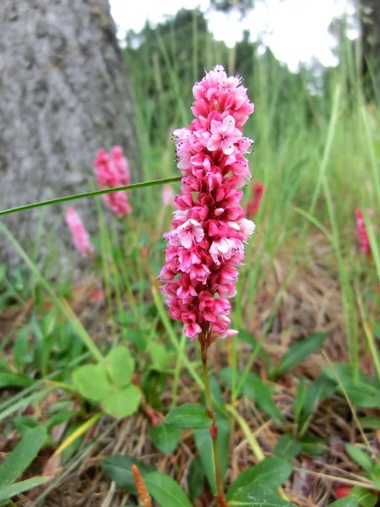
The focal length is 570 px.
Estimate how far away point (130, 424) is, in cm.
17.2
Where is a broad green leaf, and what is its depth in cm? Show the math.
Position in the image: (209, 450)
Edges: (211, 490), (217, 414)
Apparent span = sqrt((217 - 211)^2 + (490 - 414)^2) = 76 px
Physical span ≈ 2.0 cm
Distance = focal length * physical span / apparent span = 570 * 2.0 / 76 = 15.0 cm
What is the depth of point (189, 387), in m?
0.189
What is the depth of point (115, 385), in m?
0.167
